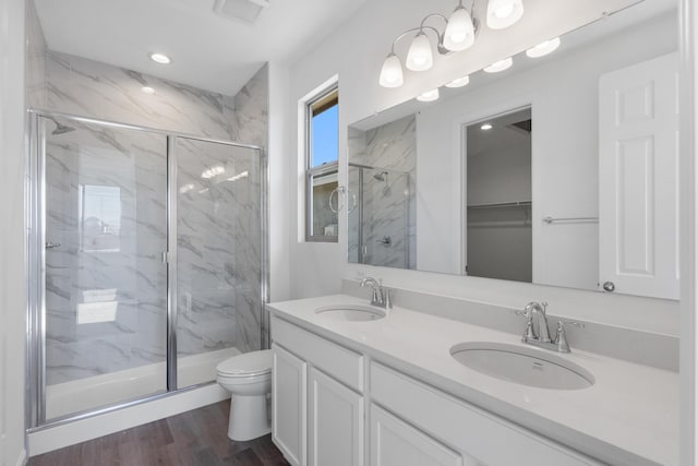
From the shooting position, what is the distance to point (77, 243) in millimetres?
2523

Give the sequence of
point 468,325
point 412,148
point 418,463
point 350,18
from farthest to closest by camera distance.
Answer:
point 350,18
point 412,148
point 468,325
point 418,463

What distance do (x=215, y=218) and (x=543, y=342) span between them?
272cm

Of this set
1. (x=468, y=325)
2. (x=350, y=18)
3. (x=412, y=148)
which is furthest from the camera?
(x=350, y=18)

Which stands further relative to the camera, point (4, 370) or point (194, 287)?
point (194, 287)

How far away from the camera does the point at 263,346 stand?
8.96ft

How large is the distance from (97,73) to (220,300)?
212 centimetres

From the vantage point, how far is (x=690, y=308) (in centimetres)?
33

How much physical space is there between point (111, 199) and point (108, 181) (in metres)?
0.14

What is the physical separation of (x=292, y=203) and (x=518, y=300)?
6.22ft

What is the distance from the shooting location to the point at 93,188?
101 inches

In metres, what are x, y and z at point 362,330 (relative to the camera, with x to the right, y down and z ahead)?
(0.05, 0.39, 1.34)

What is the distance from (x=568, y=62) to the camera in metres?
1.18

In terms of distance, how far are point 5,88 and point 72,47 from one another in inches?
54.1

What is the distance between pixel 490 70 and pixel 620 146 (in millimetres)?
592

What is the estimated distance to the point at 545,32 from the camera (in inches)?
49.0

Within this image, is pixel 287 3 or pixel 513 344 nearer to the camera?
pixel 513 344

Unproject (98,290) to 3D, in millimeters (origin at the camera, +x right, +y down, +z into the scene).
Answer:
(-1969, 455, 2645)

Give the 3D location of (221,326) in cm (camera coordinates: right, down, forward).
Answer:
(-116, 86, 307)

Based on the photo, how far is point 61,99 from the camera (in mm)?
2566

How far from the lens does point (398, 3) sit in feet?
5.98

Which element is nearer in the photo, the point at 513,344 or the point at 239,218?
the point at 513,344

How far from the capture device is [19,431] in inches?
67.4
